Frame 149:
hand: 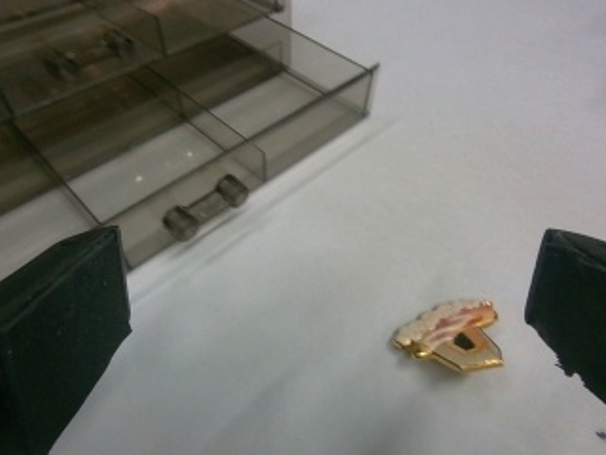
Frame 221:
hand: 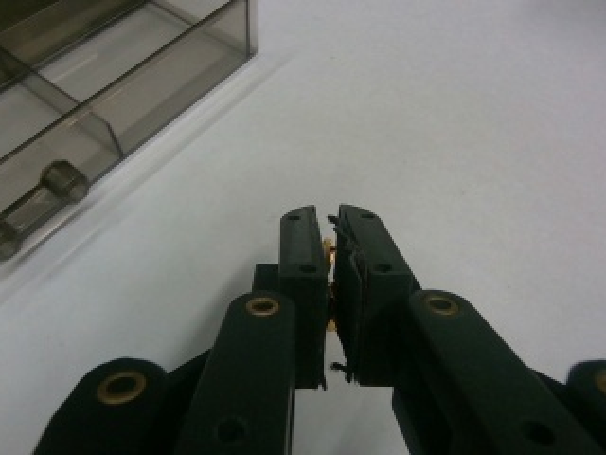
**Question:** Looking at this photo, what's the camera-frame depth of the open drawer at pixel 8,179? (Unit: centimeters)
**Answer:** 11.4 cm

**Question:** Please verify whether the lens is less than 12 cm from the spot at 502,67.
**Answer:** no

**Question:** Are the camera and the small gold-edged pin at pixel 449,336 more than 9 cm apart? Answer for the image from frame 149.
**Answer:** yes

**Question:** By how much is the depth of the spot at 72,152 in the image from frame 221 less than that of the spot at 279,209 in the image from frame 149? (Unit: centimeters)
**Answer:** 5.7 cm

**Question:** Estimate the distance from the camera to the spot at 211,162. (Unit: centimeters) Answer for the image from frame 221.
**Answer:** 15.3 cm

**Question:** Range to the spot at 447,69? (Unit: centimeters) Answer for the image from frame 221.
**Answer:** 18.7 cm

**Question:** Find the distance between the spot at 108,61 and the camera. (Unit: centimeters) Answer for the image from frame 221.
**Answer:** 17.6 cm

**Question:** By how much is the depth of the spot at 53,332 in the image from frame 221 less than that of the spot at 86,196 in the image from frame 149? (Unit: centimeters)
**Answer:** 6.7 cm

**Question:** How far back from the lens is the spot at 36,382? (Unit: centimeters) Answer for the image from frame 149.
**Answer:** 5.9 cm

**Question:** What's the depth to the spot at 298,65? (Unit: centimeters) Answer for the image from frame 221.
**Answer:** 18.3 cm

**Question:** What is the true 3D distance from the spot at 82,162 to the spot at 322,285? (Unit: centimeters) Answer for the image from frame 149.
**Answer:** 12.8 cm

